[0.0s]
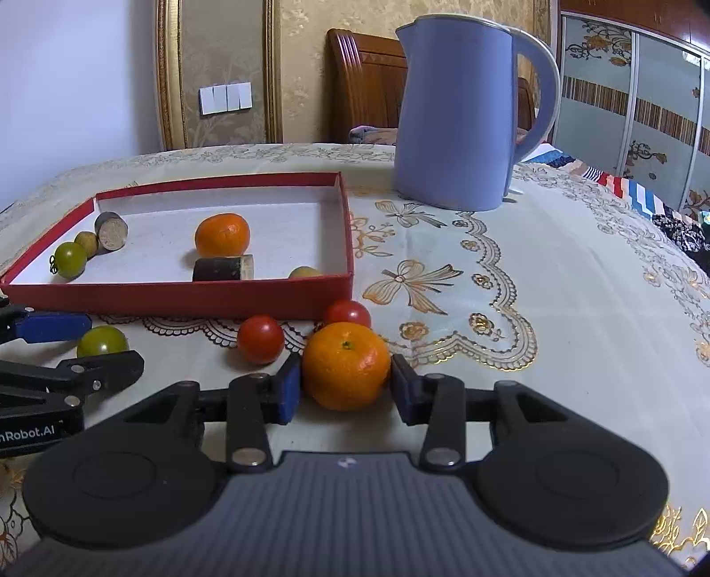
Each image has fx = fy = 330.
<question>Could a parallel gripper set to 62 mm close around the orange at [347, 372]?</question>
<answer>Yes.</answer>
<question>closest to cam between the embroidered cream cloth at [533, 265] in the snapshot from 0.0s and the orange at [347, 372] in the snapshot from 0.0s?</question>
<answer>The orange.</answer>
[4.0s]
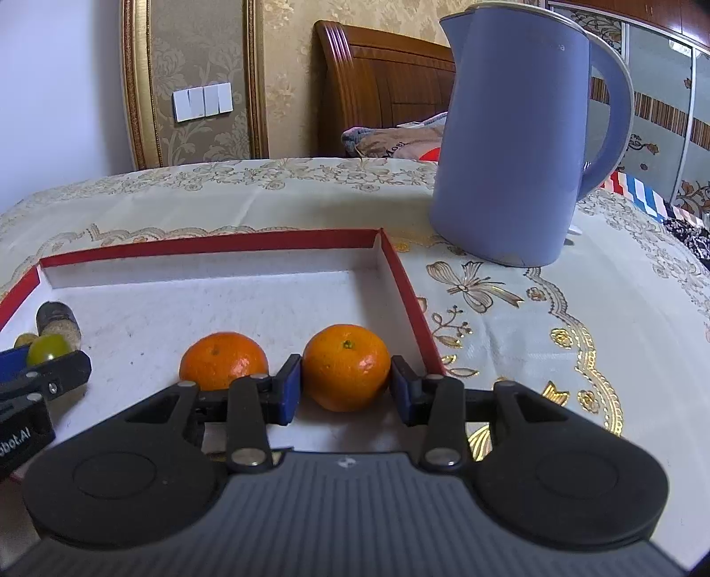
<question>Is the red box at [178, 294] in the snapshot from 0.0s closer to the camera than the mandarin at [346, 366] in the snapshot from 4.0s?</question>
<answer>No.</answer>
